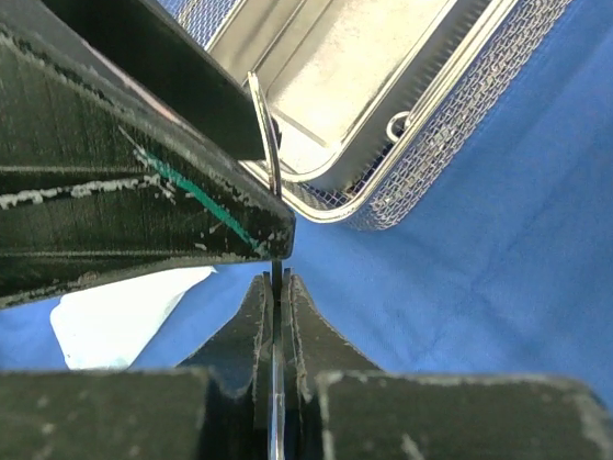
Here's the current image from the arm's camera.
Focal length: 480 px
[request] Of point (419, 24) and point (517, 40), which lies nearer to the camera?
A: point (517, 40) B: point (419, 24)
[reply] A
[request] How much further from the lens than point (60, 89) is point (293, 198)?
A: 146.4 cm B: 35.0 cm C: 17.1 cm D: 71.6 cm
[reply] C
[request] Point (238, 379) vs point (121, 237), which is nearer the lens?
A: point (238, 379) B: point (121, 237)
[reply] A
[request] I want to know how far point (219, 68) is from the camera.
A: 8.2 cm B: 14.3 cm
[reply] B
